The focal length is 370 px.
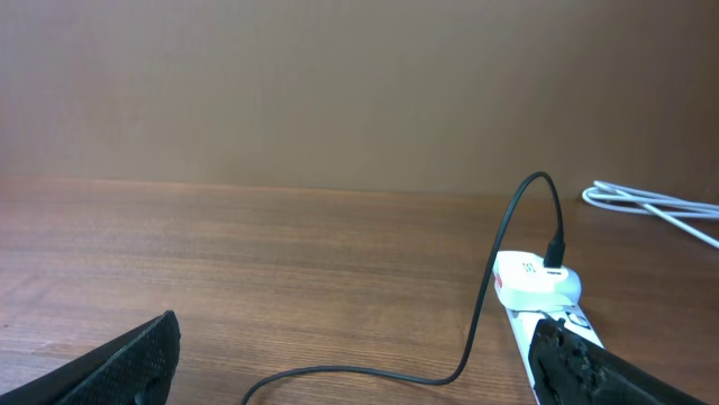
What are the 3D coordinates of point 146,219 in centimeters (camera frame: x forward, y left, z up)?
(54.2, 31.3, -2.7)

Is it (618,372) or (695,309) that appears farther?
(695,309)

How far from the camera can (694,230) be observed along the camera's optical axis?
1.634 ft

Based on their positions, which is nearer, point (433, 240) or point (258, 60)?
point (433, 240)

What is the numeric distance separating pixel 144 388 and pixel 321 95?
0.543m

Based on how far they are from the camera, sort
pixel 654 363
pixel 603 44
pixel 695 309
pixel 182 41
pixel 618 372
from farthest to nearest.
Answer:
pixel 182 41, pixel 603 44, pixel 695 309, pixel 654 363, pixel 618 372

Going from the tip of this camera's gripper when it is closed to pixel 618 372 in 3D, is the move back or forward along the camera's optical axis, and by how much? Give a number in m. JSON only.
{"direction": "back", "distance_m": 0.029}

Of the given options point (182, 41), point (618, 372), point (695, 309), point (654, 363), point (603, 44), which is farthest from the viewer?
point (182, 41)

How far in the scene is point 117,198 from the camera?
0.611m

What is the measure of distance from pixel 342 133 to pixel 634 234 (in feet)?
1.495

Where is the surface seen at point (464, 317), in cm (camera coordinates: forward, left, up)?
(36.1, -10.8, -11.5)

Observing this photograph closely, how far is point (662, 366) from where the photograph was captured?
0.310 m

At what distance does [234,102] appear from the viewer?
0.601m

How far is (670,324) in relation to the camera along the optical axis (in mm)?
353

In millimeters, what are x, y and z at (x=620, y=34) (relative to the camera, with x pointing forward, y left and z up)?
(503, -370, 233)

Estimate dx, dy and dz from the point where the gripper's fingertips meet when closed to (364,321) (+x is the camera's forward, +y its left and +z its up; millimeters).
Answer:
(263, -9, -82)

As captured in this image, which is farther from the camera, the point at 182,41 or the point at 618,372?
the point at 182,41

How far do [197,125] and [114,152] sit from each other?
0.587 feet

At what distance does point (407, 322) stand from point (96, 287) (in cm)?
34.3

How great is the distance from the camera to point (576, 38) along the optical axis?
510mm

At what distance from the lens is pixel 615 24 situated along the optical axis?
498mm

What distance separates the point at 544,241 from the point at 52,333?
56.8cm

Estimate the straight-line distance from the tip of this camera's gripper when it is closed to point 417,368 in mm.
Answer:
243

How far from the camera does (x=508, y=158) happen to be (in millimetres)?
597

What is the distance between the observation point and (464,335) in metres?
0.340

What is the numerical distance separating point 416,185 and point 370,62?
216 millimetres

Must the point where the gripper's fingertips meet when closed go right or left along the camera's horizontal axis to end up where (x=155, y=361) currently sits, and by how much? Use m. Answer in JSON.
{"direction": "left", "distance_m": 0.046}
